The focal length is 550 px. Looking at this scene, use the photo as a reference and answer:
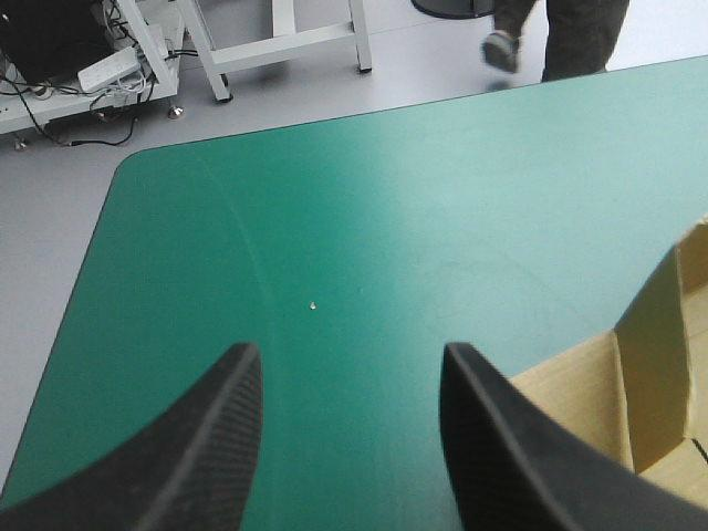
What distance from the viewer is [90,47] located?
2315mm

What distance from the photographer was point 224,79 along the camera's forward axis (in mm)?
2203

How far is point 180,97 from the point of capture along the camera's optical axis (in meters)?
2.247

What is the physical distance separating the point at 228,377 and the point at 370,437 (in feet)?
0.974

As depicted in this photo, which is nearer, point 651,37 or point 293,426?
point 293,426

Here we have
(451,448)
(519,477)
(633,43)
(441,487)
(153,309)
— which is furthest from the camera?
(633,43)

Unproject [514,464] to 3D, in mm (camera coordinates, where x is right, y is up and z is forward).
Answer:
(22, -30, 74)

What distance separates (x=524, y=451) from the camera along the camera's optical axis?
76 mm

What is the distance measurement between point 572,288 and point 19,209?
2.068 meters

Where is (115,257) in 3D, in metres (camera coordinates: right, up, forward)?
(-0.225, -0.018, 0.531)

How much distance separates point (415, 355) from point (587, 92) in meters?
0.350

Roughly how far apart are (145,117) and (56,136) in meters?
0.386

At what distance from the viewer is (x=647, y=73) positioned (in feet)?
1.883

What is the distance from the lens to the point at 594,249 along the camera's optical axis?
0.442 m

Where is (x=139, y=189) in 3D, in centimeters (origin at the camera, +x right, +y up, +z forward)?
(-22.6, 5.3, 59.5)

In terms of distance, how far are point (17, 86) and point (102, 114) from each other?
38.0 cm

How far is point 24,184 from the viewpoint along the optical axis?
2.078 m

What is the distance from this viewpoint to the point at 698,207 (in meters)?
0.452

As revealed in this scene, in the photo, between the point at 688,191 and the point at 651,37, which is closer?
the point at 688,191

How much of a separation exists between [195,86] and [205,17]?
791 millimetres

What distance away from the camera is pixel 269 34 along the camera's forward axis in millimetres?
2620

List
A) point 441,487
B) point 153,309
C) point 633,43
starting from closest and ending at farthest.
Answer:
1. point 441,487
2. point 153,309
3. point 633,43
